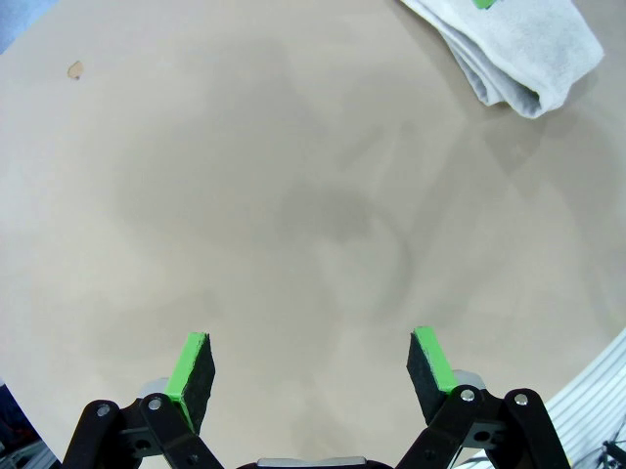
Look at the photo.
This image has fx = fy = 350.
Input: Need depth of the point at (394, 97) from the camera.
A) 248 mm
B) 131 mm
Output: A
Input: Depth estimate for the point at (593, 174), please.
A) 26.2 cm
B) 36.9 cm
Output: A
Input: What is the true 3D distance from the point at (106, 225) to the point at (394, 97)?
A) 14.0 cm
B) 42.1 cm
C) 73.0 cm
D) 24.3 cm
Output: D
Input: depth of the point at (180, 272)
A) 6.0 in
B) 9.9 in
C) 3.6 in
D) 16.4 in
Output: B
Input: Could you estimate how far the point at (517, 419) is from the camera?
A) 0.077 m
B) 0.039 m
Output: A
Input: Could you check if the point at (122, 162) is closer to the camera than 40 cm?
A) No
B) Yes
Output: B
